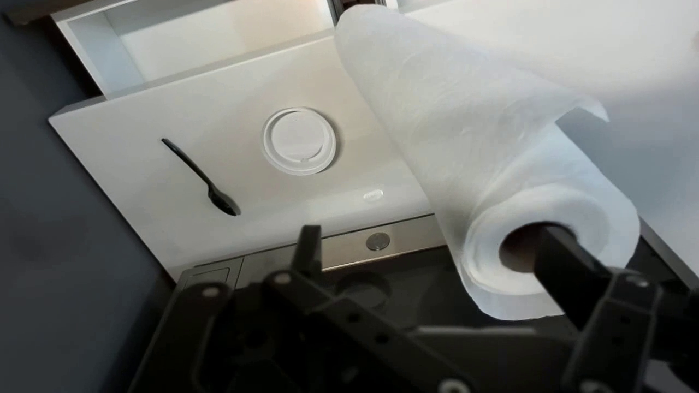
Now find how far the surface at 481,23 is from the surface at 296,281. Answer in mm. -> 413mm.
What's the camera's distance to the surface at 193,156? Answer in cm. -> 51.2cm.
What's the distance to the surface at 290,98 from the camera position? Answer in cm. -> 47.0cm.
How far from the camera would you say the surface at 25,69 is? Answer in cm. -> 47.0cm.
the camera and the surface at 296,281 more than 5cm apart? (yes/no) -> Yes.
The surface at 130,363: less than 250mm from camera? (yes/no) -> No.
